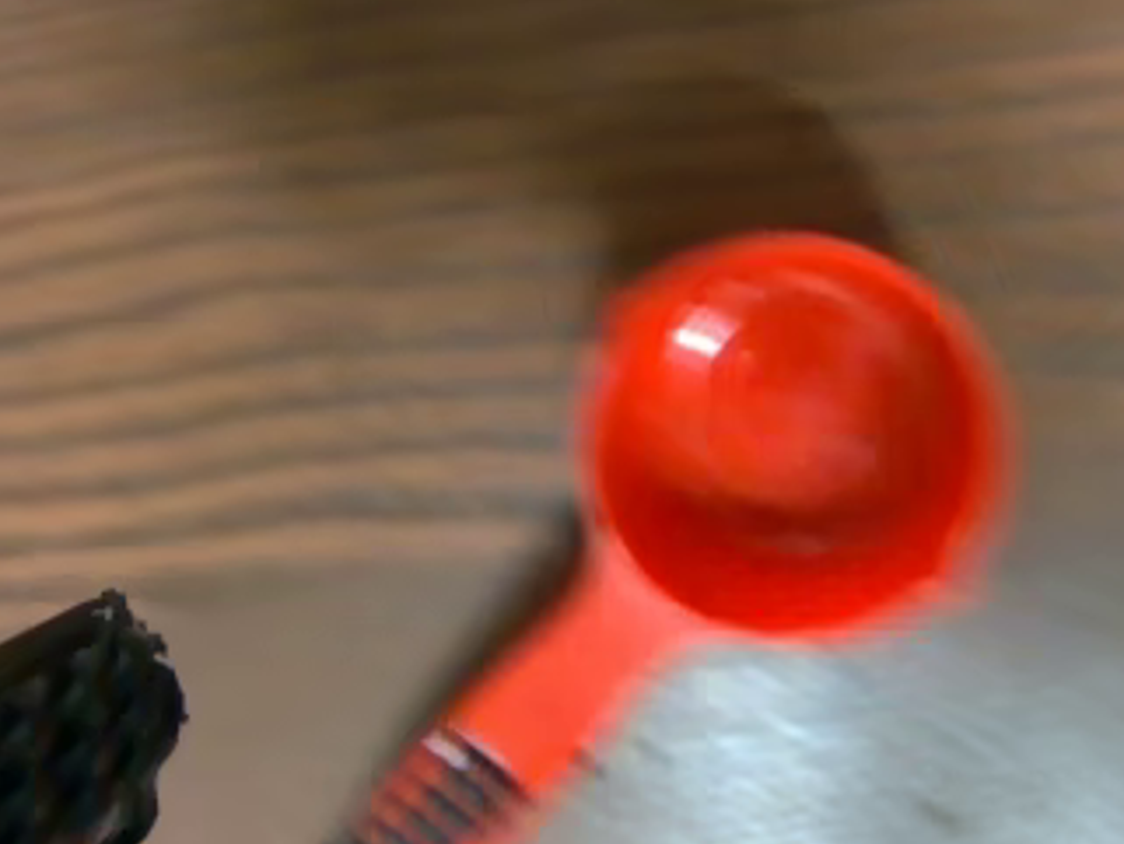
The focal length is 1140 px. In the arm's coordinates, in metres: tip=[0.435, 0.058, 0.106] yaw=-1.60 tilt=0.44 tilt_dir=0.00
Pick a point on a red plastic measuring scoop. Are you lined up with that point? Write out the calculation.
Red plastic measuring scoop: at (796, 443)
Spot straight below the gripper: (719, 461)
Gap right in the image: about 0.014 m
Gap up in the image: about 0.003 m
Image right, in the arm's axes = (cos(yaw), sin(yaw)) = (cos(-1.60), sin(-1.60)) = (-0.029, -1.000)
Image up, in the arm's axes = (-sin(yaw), cos(yaw)) = (1.000, -0.029)
Move = gap right * image right + gap up * image up = 0.014 * (-0.029, -1.000) + 0.003 * (1.000, -0.029) = (0.003, -0.014) m
Goal = tip + move = (0.435, 0.058) + (0.003, -0.014) = (0.438, 0.044) m
Distance to move = sqrt(0.003^2 + (-0.014)^2) = 0.014 m
Lined up (within 0.02 m)? 0.014 < 0.02, so yes
